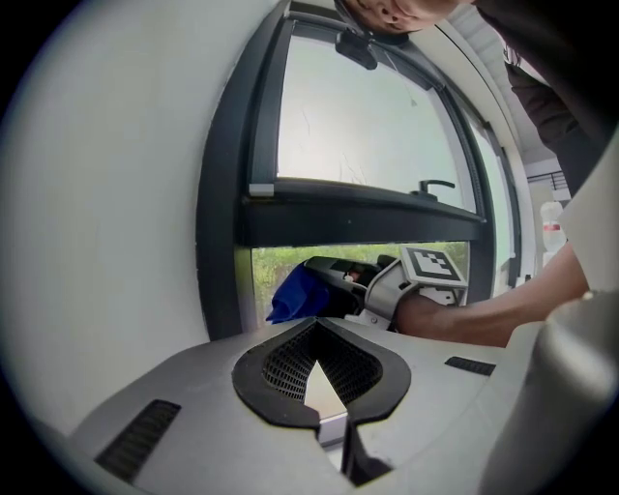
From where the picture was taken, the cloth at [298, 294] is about 18.0 centimetres away.
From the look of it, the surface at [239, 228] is 15.3 centimetres from the camera.
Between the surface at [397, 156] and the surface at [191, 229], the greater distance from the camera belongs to the surface at [397, 156].
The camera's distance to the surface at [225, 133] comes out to 13.4 centimetres.
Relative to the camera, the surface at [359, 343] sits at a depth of 6.8 centimetres.
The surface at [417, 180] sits 37.3 centimetres from the camera.
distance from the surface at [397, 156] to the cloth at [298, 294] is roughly 45.7 centimetres
